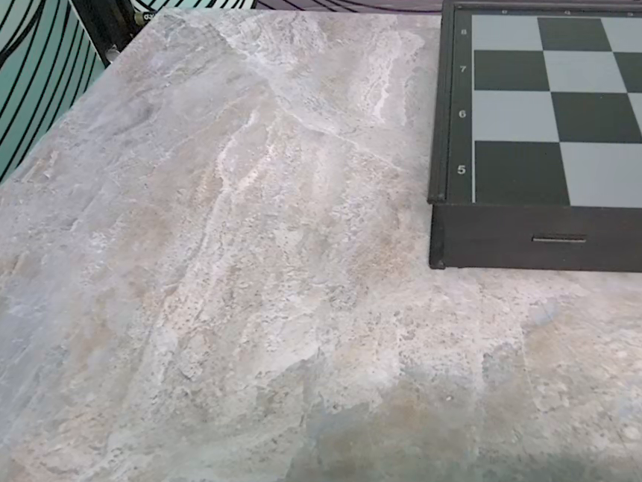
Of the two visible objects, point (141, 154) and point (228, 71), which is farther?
point (228, 71)

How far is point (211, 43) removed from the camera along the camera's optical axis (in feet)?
1.322

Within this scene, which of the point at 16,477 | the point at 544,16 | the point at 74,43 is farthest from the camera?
the point at 74,43

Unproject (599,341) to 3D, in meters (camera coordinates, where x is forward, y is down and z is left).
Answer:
(0.188, 0.040, -0.116)

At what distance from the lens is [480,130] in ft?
0.747

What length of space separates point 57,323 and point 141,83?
0.183 meters

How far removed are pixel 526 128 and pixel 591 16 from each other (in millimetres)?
130

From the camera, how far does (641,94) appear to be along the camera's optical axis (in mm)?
226

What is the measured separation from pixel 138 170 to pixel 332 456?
0.195 metres

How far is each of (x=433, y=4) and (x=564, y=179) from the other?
0.251 metres

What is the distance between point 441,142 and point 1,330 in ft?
0.670

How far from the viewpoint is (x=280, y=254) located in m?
0.251

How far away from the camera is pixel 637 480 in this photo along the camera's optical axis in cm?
15.5

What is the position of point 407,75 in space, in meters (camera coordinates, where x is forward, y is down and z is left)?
(0.337, -0.106, -0.061)

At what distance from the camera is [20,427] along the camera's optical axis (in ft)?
0.725

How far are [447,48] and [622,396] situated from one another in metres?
0.200

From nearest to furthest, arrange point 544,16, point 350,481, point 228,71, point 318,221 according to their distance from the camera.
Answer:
point 350,481 < point 318,221 < point 544,16 < point 228,71

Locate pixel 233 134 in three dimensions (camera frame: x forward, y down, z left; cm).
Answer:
(32.1, -6.0, 4.8)

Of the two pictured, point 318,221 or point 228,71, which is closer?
point 318,221

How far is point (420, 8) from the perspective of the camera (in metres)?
0.400

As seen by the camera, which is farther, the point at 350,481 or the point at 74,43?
the point at 74,43

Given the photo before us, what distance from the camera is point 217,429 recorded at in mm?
203

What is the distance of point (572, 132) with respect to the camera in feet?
0.709
